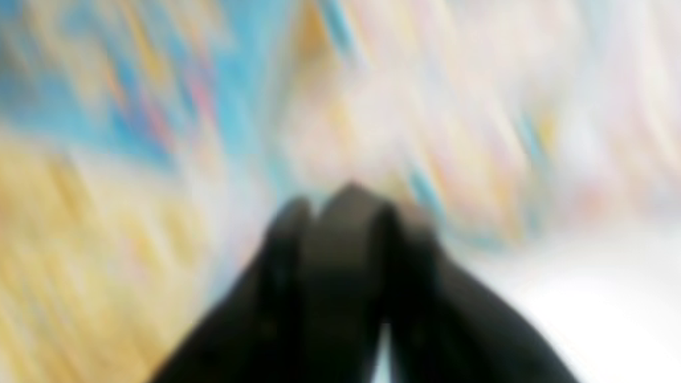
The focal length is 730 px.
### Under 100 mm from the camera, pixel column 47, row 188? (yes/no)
No.

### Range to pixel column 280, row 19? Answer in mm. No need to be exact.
207

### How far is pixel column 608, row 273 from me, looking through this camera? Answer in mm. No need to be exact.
196

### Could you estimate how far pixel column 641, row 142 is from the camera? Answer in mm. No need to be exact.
200

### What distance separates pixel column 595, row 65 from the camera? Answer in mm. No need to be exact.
202

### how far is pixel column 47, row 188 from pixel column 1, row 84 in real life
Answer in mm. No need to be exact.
32

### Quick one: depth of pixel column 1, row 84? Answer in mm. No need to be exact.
211

